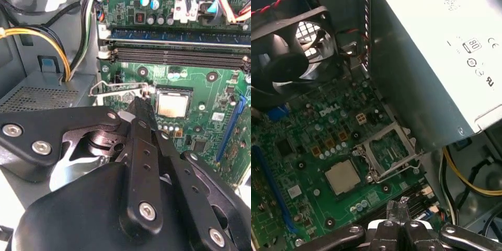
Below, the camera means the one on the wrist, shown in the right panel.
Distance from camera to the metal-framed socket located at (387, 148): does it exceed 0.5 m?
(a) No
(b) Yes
(a) No
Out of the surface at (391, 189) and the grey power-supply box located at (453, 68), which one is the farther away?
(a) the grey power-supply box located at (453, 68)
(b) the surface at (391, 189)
(b) the surface at (391, 189)
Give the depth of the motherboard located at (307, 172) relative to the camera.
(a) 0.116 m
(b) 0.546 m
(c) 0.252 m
(c) 0.252 m
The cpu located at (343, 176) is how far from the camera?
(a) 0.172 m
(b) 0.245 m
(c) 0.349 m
(b) 0.245 m
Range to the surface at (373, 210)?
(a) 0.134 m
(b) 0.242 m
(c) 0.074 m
(b) 0.242 m
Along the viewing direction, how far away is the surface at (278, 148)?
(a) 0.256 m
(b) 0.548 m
(a) 0.256 m
